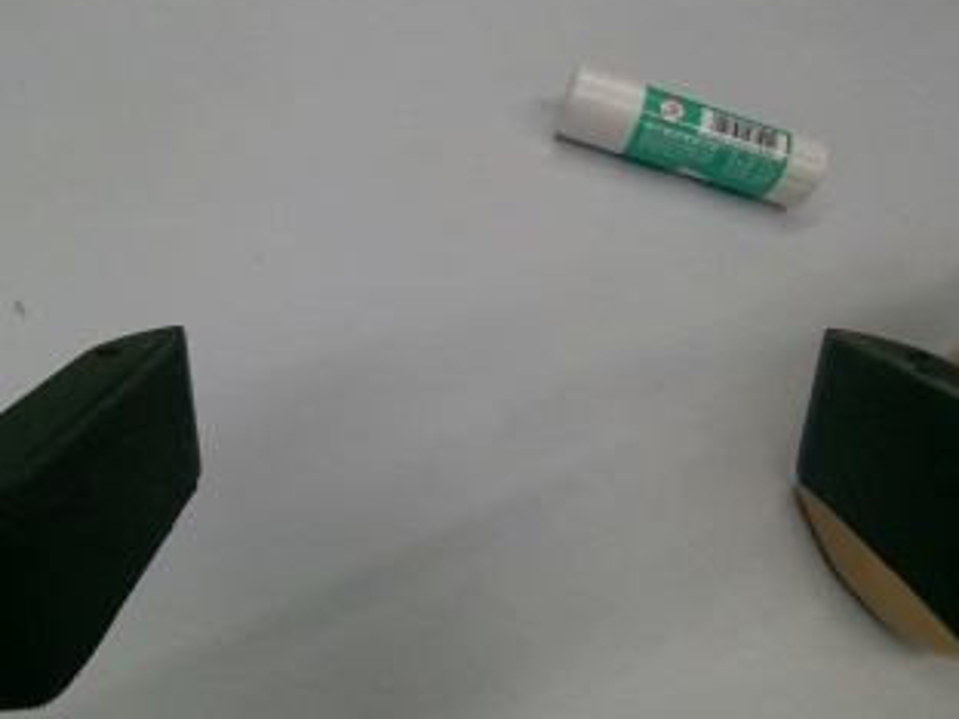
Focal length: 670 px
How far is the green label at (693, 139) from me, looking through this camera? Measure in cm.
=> About 23.7 cm.
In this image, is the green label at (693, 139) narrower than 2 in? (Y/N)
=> Y.
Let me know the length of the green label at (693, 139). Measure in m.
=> About 0.053 m.
